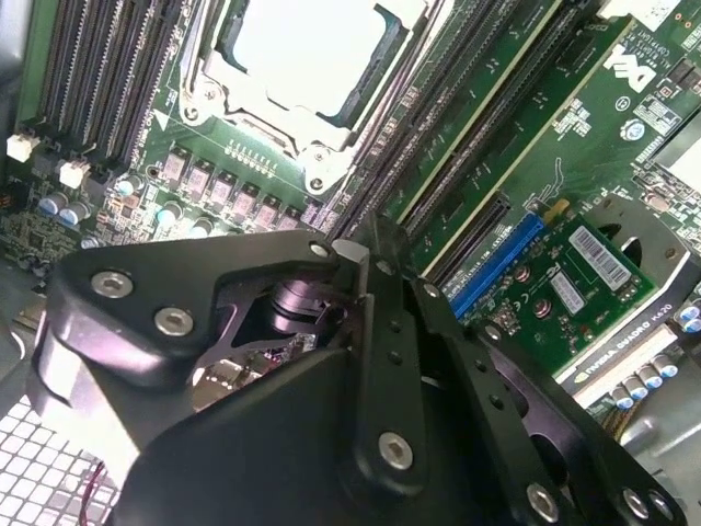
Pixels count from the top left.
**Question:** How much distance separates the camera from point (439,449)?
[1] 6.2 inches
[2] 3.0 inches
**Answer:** 2

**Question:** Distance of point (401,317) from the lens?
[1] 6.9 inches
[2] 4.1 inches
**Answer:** 2

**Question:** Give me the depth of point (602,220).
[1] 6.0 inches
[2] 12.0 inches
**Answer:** 1

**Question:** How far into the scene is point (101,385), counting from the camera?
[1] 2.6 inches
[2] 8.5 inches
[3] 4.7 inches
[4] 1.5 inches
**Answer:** 1

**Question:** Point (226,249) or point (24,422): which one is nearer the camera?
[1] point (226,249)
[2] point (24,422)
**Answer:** 1

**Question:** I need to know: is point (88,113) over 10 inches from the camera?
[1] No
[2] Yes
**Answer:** 1

